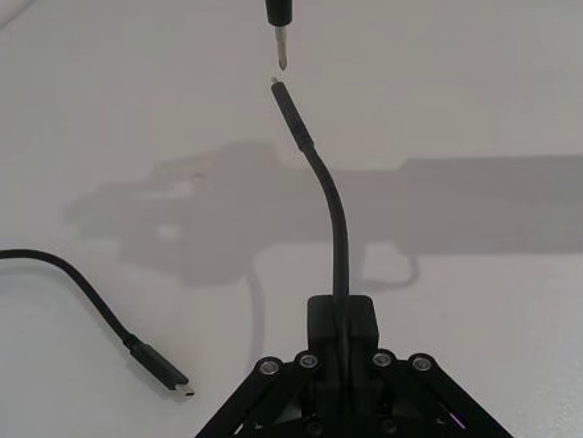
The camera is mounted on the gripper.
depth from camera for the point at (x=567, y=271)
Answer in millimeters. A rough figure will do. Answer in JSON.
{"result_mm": 240}
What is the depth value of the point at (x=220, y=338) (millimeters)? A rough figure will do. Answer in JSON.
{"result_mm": 246}
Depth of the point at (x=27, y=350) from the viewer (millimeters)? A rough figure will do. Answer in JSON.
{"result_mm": 258}
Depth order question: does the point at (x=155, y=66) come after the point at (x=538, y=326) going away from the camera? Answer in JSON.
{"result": true}
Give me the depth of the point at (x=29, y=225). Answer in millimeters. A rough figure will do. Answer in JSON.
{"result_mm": 314}
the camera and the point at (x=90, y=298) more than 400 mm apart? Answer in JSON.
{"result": false}
